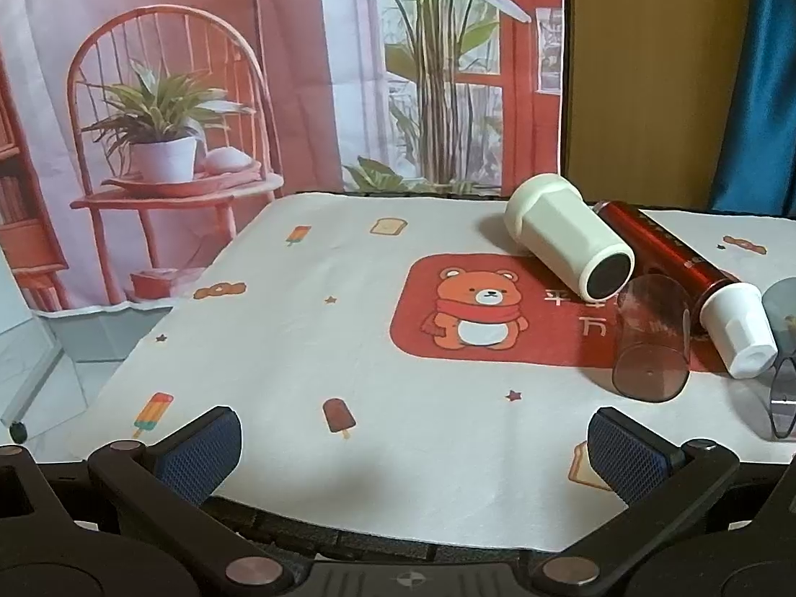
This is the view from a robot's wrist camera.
If a robot mixed up left and right and fetched what it thought was the right one of the white cup and the white cap seen at (740, 331) in this image, which would it bring, the white cap seen at (740, 331) or the white cup?
the white cup
If x were measured rightward from the left edge, which of the white cup and the image centre would have the higher x, the centre or the object?
the object
To put the white cap seen at (740, 331) at the image centre by turning the camera, should the camera turn right or left?
right
